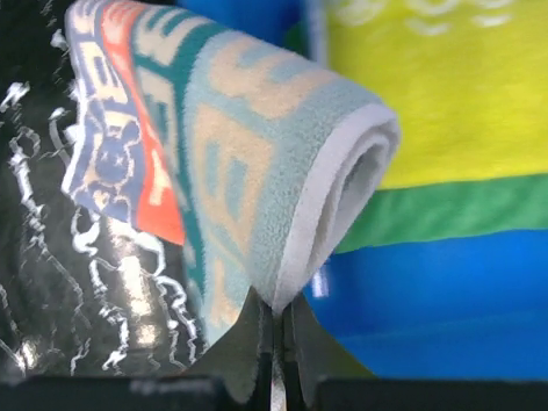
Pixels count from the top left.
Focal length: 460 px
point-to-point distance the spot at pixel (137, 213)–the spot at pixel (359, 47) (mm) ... 167
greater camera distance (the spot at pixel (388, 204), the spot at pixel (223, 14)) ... spot at pixel (388, 204)
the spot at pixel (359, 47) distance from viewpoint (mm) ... 264
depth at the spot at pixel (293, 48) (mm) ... 283
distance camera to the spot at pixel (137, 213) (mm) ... 289
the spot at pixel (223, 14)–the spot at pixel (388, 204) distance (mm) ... 168
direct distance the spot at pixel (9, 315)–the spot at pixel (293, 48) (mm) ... 295
